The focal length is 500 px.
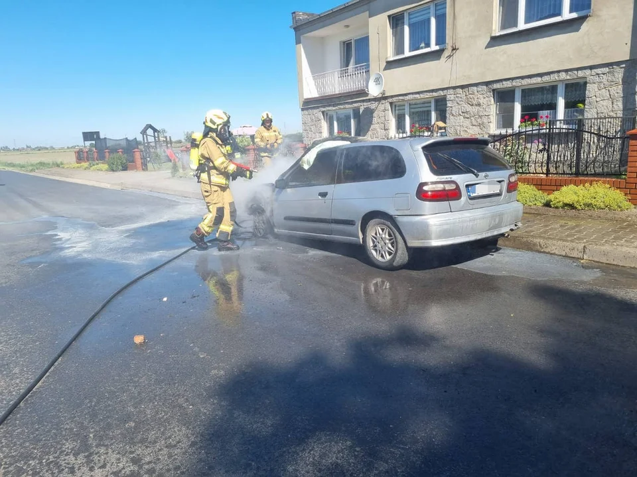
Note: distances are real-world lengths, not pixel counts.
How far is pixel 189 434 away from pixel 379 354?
1.55 m

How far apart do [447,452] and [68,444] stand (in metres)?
2.14

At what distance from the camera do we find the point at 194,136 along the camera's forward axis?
762 centimetres

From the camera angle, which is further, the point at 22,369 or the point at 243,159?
the point at 243,159

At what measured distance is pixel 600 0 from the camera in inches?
440

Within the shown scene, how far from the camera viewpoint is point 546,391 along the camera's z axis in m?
3.20

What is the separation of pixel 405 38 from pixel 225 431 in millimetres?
15626

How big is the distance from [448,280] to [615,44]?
892 centimetres

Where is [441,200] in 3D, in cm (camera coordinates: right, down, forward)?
(138, -43, 558)

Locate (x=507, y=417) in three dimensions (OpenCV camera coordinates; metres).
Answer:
(1.11, 1.05, 2.94)

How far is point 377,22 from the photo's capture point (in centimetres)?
1670

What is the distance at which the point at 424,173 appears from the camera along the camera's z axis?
221 inches

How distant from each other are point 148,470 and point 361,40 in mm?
19011

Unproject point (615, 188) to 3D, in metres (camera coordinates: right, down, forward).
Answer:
(4.80, -0.81, 8.05)

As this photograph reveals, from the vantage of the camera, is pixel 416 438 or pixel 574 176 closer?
pixel 416 438

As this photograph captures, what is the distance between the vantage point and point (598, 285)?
526cm

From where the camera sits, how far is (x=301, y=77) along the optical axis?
805 inches

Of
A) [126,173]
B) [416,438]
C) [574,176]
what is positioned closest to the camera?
[416,438]

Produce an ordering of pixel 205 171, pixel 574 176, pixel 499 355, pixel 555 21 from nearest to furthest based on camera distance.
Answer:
pixel 499 355, pixel 205 171, pixel 574 176, pixel 555 21

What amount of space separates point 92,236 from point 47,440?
277 inches

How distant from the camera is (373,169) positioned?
20.4ft

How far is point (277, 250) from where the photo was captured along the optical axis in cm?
768

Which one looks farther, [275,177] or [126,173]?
[126,173]
